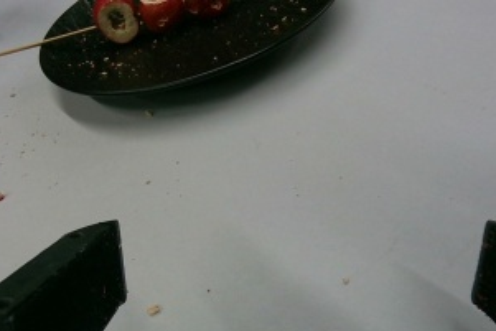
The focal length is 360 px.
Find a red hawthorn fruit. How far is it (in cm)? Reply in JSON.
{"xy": [121, 18], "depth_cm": 23.5}
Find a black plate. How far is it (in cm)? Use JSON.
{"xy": [96, 68], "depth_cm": 22.1}
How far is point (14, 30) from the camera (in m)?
0.334
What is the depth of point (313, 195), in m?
0.145
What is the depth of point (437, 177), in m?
0.138
